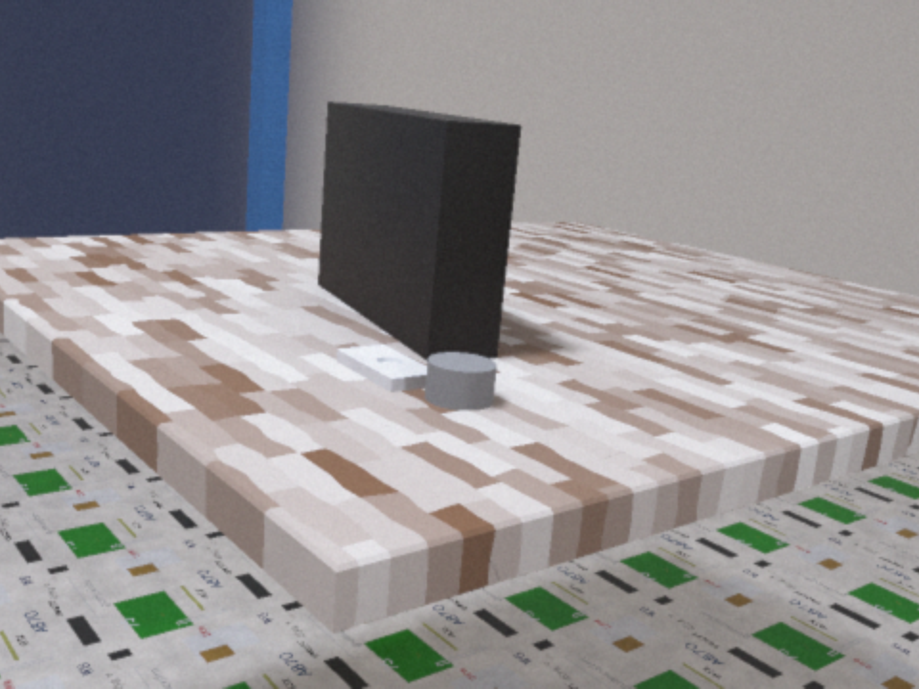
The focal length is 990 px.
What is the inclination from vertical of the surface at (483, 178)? 0 degrees
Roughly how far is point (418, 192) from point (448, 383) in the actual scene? 16.0 centimetres
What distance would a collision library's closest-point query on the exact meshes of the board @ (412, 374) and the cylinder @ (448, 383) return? 0.5 centimetres
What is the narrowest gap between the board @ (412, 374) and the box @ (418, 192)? 2.3 centimetres
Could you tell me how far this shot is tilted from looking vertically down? 75 degrees
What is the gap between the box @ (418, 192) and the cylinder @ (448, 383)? 5.8 centimetres
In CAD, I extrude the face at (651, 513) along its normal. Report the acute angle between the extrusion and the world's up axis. 90 degrees
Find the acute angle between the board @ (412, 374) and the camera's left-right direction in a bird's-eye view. 54 degrees
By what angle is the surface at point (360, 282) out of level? 90 degrees
